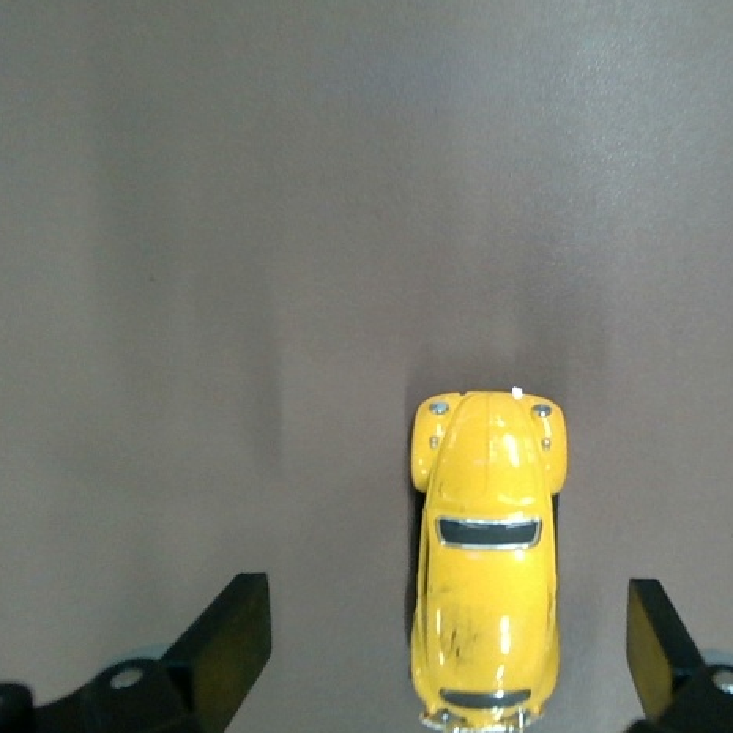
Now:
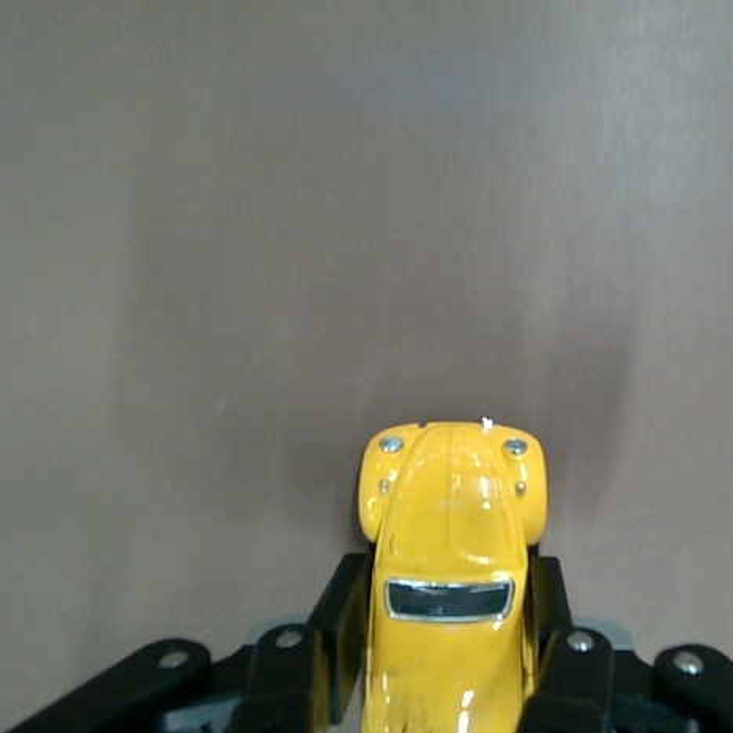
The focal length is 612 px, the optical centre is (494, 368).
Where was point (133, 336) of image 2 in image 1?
[180, 562]
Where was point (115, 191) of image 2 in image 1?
[151, 448]
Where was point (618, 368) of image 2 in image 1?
[578, 540]
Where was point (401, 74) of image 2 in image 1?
[372, 325]
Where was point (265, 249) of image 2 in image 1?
[279, 481]
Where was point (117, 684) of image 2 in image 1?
on the gripper
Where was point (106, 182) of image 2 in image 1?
[142, 442]
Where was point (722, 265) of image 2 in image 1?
[655, 447]
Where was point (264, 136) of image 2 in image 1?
[266, 389]
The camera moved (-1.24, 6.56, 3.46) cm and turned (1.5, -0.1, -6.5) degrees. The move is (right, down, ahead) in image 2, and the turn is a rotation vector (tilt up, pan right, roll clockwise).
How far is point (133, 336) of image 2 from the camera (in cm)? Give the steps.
Same point in image 1: (180, 562)
Lens distortion: small
Without the rotation = (180, 562) rotated by (-1.5, 0.1, 6.5) degrees = (158, 542)
Disparity in y = 542 - 336 = 206 px
Pixels from centre = 542 - 368 = 174 px
Depth = (focal length * move down - pixels from centre * move ahead) / disparity = (612 * 6.56 - 174 * 3.46) / 206 = (4014.72 - 602.04) / 206 = 3412.68 / 206 = 16.6 cm
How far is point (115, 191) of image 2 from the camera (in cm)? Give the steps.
Same point in image 1: (151, 448)
Lens distortion: small
Without the rotation = (151, 448) rotated by (-1.5, 0.1, 6.5) degrees = (144, 425)
Disparity in y = 425 - 191 = 234 px
Pixels from centre = 425 - 368 = 57 px
Depth = (focal length * move down - pixels from centre * move ahead) / disparity = (612 * 6.56 - 57 * 3.46) / 234 = (4014.72 - 197.22) / 234 = 3817.5 / 234 = 16.3 cm
